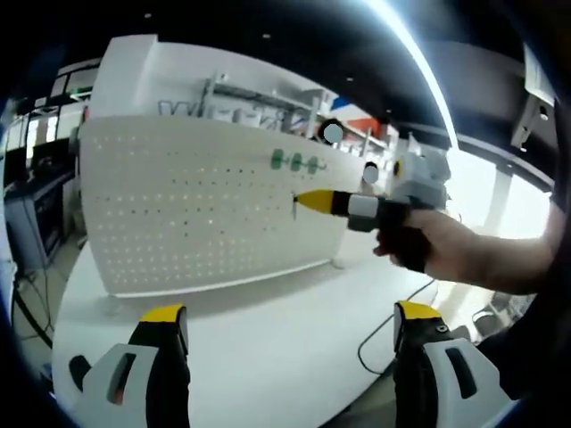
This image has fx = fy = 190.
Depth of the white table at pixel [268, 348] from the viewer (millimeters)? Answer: 300 mm.
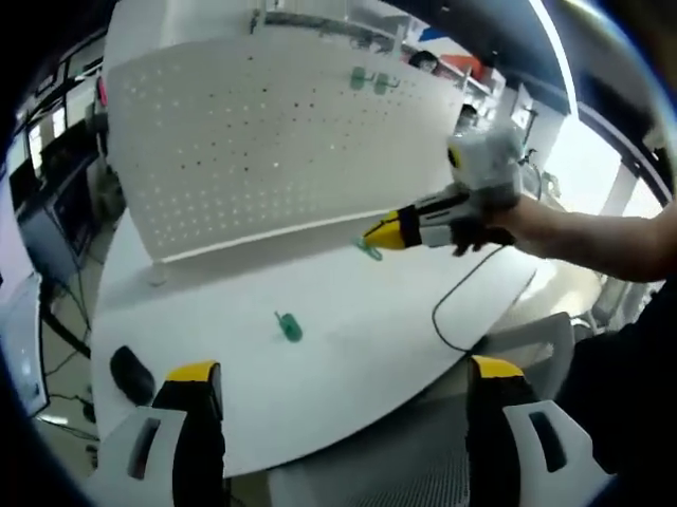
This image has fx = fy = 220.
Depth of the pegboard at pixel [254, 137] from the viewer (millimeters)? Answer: 290 mm.
